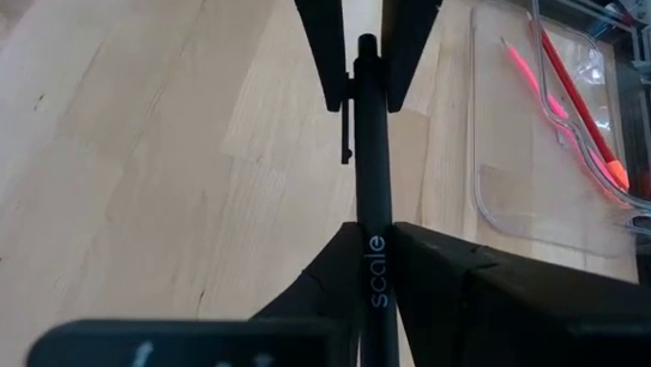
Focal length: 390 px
Between the barrel at (x=374, y=254) and point (x=265, y=67), the one closer to the camera is the barrel at (x=374, y=254).
Between point (x=80, y=295) and point (x=314, y=271), the object deeper in the scene is point (x=80, y=295).
The camera's distance to point (x=38, y=134) comes out to 8.9 inches.
Along the camera's viewing axis, point (x=577, y=252) is 11.6 inches out.
